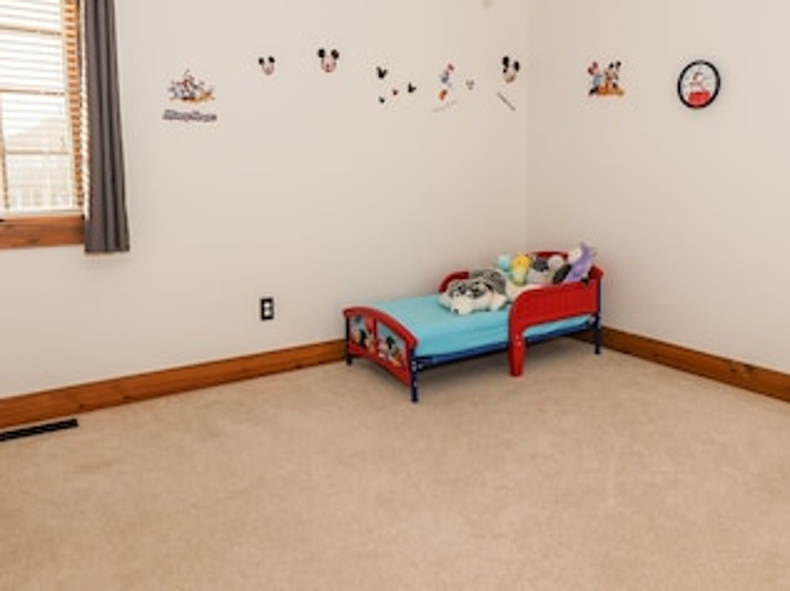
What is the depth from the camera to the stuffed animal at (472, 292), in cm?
380.6
